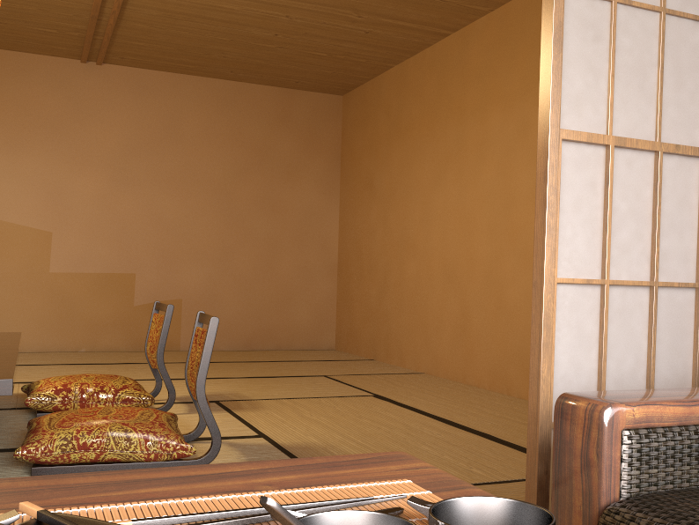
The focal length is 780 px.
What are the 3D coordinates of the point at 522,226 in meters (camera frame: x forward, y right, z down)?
(4.76, 1.06, -0.22)

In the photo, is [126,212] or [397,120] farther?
[126,212]

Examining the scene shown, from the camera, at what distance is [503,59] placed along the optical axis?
506 centimetres

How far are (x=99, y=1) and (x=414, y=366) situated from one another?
341cm

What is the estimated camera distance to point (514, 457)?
3.08 metres

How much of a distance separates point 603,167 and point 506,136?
91.5 inches

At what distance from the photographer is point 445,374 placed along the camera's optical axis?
559 centimetres

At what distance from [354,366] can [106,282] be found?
234cm

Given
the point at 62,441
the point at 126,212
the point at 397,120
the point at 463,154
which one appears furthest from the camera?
the point at 126,212

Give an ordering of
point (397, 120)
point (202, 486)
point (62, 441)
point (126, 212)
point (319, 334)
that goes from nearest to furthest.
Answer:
point (202, 486) → point (62, 441) → point (397, 120) → point (126, 212) → point (319, 334)

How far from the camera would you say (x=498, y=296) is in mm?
4981

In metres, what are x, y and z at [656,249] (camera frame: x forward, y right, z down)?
(1.65, 0.66, -0.03)

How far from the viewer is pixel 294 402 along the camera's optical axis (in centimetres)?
436

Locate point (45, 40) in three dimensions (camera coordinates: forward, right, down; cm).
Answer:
(636, -239, -174)

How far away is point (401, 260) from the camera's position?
6.35 m

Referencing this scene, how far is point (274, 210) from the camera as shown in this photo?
24.6 ft

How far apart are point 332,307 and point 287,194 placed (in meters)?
1.19

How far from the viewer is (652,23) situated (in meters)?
3.24

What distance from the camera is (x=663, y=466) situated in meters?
1.12

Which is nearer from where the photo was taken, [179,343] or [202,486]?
[202,486]

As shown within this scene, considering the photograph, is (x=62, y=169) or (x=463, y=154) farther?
(x=62, y=169)

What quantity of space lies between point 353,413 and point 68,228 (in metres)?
3.85

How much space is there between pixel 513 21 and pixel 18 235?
14.3ft
